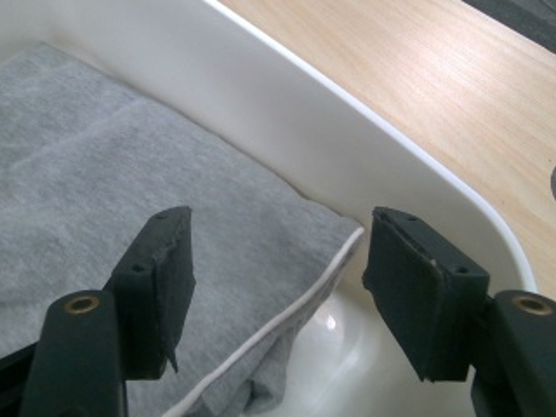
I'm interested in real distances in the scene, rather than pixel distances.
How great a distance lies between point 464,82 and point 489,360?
0.749ft

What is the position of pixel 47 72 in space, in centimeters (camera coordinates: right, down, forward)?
(-13.0, -7.7, 20.1)

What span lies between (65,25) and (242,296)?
0.190 meters

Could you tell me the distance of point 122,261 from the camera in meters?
0.071

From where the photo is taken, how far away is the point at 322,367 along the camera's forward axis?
0.580 ft

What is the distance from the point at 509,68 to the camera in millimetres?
261

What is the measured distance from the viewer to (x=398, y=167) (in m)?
0.124

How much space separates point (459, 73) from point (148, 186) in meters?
0.211

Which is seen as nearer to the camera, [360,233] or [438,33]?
[360,233]

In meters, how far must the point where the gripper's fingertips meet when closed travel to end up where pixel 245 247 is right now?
0.042

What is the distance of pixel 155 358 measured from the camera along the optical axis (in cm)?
7.1

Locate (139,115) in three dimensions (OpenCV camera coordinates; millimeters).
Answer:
(-69, -46, 183)

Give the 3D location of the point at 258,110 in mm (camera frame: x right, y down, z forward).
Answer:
(-8, -40, 153)

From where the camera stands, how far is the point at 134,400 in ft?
0.368

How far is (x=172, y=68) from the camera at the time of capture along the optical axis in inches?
6.80

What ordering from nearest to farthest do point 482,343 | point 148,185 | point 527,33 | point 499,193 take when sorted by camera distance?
1. point 482,343
2. point 148,185
3. point 499,193
4. point 527,33

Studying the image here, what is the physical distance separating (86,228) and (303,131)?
0.101 m

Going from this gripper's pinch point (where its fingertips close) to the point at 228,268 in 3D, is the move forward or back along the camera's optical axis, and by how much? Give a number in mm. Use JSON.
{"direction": "forward", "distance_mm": 37}

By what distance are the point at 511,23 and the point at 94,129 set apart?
57.62 inches

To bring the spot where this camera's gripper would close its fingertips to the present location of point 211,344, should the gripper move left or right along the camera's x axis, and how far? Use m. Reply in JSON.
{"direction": "left", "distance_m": 0.021}

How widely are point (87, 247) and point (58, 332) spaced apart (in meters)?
0.109

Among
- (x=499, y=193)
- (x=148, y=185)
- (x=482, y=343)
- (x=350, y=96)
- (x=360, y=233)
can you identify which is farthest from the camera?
(x=499, y=193)

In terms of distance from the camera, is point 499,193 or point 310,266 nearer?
point 310,266

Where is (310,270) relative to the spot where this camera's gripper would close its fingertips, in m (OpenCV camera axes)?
(0.012, 0.015, 0.022)

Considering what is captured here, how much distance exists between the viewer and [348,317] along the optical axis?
0.608ft

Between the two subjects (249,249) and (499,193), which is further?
(499,193)

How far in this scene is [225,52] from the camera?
0.142 metres
